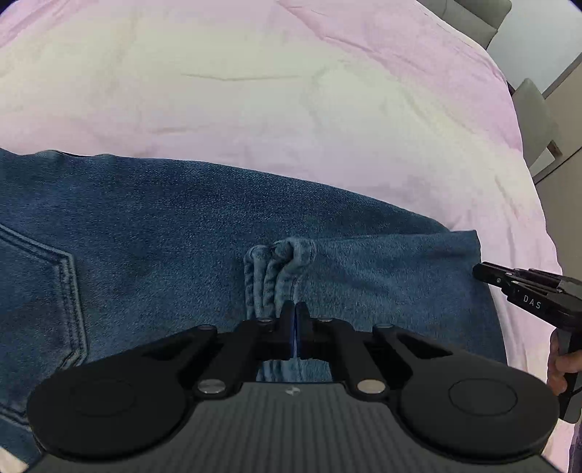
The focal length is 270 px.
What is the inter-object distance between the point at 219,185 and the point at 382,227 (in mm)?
144

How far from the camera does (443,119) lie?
17.41 inches

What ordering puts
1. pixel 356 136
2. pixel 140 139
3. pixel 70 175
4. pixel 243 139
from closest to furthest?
pixel 70 175, pixel 140 139, pixel 243 139, pixel 356 136

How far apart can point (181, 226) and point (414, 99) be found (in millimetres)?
470

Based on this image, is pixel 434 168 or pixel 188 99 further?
pixel 434 168

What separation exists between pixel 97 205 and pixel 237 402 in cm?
18.5

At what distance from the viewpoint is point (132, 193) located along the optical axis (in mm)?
175

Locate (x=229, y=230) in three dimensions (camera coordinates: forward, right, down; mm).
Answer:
(194, -47, -10)

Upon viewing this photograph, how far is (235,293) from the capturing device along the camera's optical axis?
18.4cm

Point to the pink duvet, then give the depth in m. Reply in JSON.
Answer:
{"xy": [291, 91], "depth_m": 0.301}

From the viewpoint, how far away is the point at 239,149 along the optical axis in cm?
24.0

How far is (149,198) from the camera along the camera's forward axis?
17.8 centimetres

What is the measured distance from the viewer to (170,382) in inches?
2.30

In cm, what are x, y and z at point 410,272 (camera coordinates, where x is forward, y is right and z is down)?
(22.7, 10.5, 2.6)

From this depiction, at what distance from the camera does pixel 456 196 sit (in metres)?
0.35

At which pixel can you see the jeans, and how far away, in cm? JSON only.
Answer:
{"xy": [163, 233], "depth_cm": 17.8}

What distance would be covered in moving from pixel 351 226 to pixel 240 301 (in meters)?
0.11

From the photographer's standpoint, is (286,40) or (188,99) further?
(286,40)

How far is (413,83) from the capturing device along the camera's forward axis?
454mm
